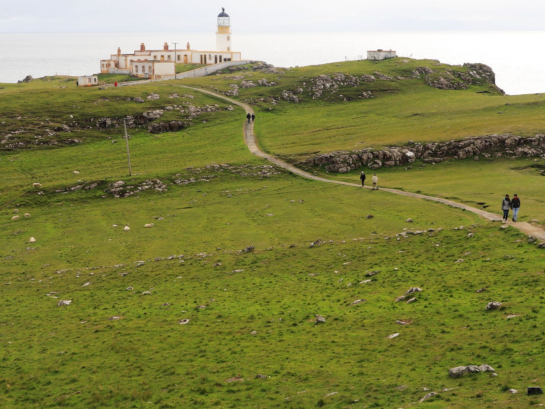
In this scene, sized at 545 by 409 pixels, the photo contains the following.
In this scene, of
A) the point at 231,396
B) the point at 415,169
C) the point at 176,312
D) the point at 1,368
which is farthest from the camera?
the point at 415,169

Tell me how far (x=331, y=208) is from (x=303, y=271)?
21.1m

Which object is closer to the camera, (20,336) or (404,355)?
(404,355)

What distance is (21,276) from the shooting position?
4945 centimetres

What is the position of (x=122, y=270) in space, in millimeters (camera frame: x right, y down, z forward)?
(-11992, 5272, 48385)

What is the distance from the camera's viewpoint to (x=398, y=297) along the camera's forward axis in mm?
35527

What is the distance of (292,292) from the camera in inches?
1542

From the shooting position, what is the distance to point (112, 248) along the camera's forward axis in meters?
56.3

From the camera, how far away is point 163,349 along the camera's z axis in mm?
32040

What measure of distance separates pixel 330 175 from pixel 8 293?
45.0 m

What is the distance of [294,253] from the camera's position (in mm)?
48124

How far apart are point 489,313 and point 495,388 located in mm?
8296

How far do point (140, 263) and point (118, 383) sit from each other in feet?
71.9

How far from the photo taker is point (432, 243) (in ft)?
148

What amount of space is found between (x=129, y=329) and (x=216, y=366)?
832cm

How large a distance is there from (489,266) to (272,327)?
14.6 metres

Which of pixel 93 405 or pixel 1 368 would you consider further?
pixel 1 368

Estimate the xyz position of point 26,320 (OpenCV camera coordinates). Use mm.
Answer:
(-15930, 7464, 39064)

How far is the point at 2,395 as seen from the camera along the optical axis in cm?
2863

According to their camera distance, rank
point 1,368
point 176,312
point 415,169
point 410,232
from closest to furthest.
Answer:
point 1,368 → point 176,312 → point 410,232 → point 415,169

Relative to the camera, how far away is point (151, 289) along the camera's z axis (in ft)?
140

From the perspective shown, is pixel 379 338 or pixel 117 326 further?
pixel 117 326

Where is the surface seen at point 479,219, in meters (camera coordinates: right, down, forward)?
(17.42, 1.23, 51.03)
